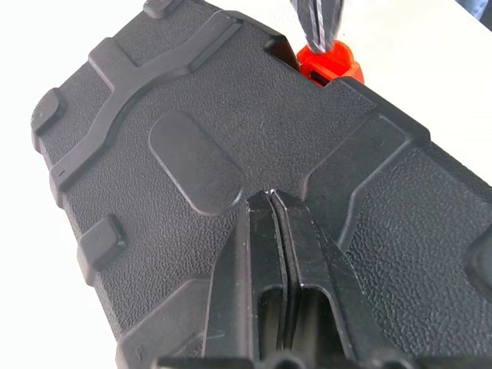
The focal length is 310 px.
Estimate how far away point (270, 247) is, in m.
0.07
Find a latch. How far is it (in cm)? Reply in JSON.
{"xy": [329, 63], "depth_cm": 12.0}
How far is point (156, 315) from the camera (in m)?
0.10
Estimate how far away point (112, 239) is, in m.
0.12
